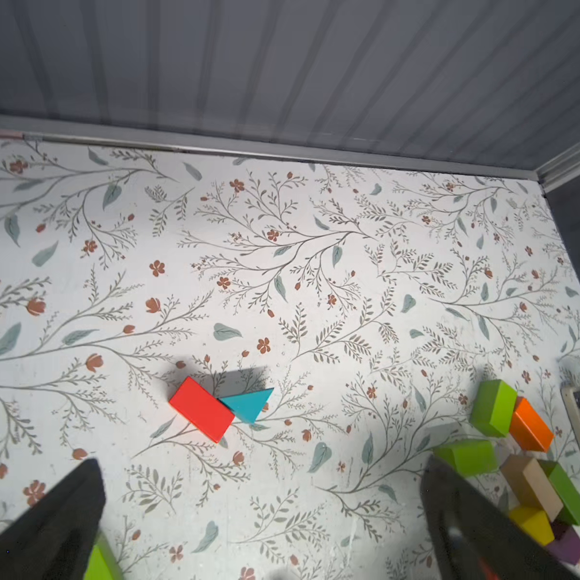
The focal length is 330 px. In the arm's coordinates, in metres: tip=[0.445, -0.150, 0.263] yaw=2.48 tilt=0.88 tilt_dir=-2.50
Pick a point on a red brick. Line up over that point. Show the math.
Red brick: at (201, 410)
Spot straight below the gripper: (183, 440)
Offset right in the image: about 0.012 m
Offset up in the image: about 0.026 m
Image right, in the arm's axes = (cos(yaw), sin(yaw)) = (cos(2.48), sin(2.48)) = (-0.789, 0.614)
Image up, in the arm's axes = (-sin(yaw), cos(yaw)) = (-0.614, -0.789)
Move = offset right * image right + offset up * image up = 0.012 * (-0.789, 0.614) + 0.026 * (-0.614, -0.789) = (-0.025, -0.013) m
Target = tip + move = (0.445, -0.150) + (-0.025, -0.013) = (0.420, -0.163) m
Distance to move = sqrt((-0.025)^2 + (-0.013)^2) = 0.028 m
Lined up to begin with (within 0.02 m)? 0.028 >= 0.02, so no
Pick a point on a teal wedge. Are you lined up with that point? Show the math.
Teal wedge: at (248, 404)
Spot straight below the gripper: (183, 440)
Offset right in the image: about 0.057 m
Offset up in the image: about 0.031 m
Image right, in the arm's axes = (cos(yaw), sin(yaw)) = (cos(2.48), sin(2.48)) = (-0.789, 0.614)
Image up, in the arm's axes = (-sin(yaw), cos(yaw)) = (-0.614, -0.789)
Move = offset right * image right + offset up * image up = 0.057 * (-0.789, 0.614) + 0.031 * (-0.614, -0.789) = (-0.064, 0.011) m
Target = tip + move = (0.445, -0.150) + (-0.064, 0.011) = (0.381, -0.139) m
Distance to move = sqrt((-0.064)^2 + 0.011^2) = 0.065 m
Lined up (within 0.02 m)? 0.065 >= 0.02, so no
